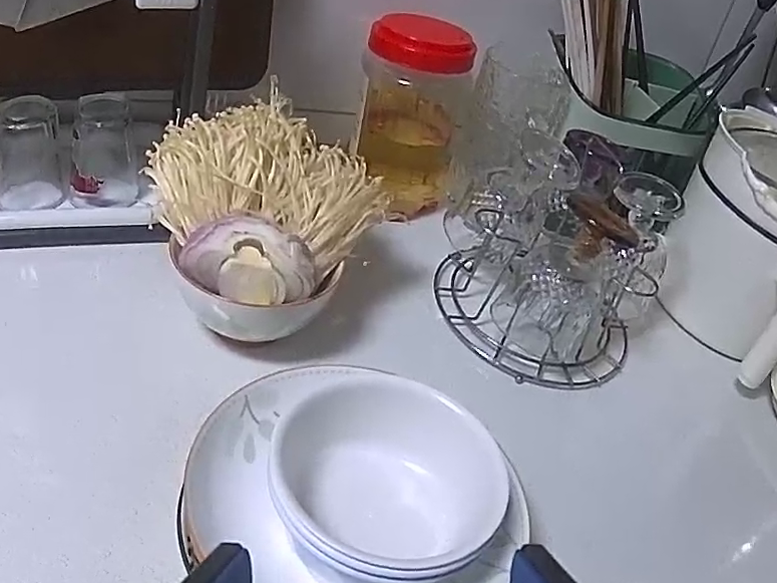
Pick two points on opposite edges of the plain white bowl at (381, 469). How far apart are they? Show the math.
Actual size ~ 12.9 cm
Opposite edges: (282, 416), (492, 534)
Apparent size = sqrt((492 - 282)**2 + (534 - 416)**2) = 241 px
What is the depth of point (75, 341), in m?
0.49
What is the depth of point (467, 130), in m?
0.65
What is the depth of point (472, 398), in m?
0.54
